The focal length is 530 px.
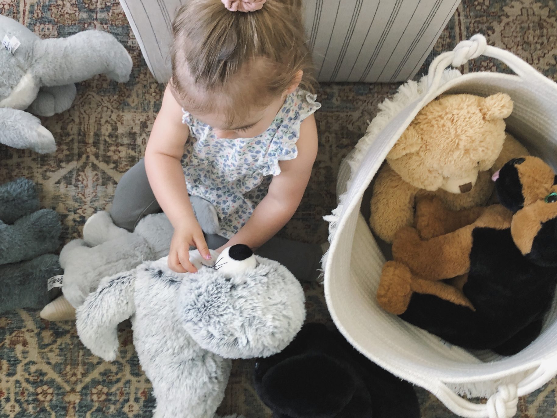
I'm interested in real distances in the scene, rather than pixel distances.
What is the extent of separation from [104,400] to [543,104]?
946mm

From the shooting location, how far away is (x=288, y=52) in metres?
0.63

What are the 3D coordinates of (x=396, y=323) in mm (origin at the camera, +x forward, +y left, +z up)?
(966, -213, -206)

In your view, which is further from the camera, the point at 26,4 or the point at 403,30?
the point at 26,4

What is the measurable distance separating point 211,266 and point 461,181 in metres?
0.44

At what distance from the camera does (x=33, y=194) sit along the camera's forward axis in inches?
41.6

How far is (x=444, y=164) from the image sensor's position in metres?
0.85

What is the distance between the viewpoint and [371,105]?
1.15 metres

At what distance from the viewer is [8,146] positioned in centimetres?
109

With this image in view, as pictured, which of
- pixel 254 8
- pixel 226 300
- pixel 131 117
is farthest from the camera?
pixel 131 117

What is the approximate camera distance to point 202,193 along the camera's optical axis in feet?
3.27

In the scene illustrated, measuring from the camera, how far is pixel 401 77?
1.12 m

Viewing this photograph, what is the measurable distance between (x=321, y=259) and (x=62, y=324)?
0.52m

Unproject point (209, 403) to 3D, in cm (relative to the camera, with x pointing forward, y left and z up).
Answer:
(91, 12, -33)

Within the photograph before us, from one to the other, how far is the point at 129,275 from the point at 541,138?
2.48 ft

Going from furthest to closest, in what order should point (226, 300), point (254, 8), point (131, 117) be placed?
1. point (131, 117)
2. point (226, 300)
3. point (254, 8)

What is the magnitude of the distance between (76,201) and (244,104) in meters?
0.60

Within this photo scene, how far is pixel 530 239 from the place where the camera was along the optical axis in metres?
0.83

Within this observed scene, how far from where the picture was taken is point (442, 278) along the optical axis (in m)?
0.95

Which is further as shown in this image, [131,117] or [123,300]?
[131,117]

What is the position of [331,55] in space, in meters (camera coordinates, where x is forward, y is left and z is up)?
(1.00, -0.10, 0.30)

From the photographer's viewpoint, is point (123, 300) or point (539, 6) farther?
point (539, 6)

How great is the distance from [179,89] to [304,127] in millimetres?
228
